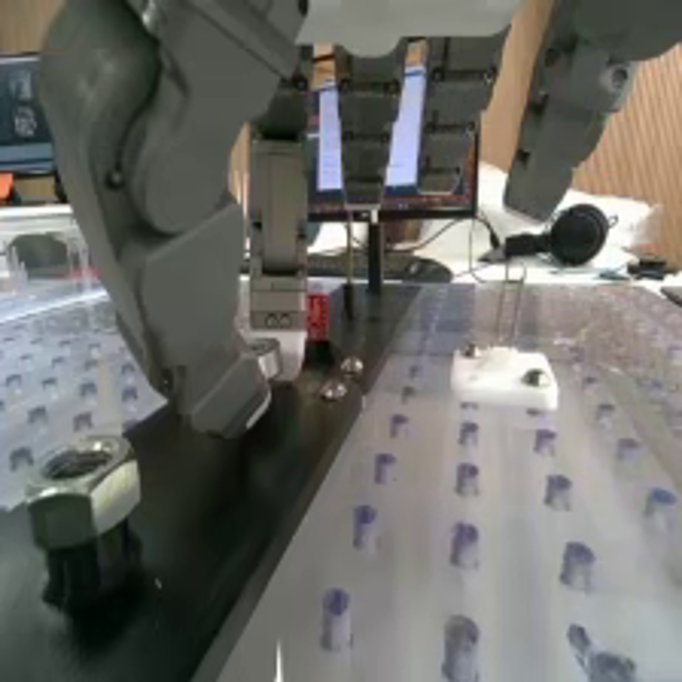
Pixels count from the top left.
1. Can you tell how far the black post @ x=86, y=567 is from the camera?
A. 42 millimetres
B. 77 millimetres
B
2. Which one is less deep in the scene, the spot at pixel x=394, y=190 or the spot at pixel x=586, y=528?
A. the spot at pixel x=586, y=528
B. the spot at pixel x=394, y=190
A
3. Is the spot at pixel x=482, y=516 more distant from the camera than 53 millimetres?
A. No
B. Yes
B
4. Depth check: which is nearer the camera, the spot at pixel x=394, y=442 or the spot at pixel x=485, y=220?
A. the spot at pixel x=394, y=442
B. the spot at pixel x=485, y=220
A
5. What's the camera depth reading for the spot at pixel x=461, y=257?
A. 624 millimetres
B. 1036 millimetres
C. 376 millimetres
B
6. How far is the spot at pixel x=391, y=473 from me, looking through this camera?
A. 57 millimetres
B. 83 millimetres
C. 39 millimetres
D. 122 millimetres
D
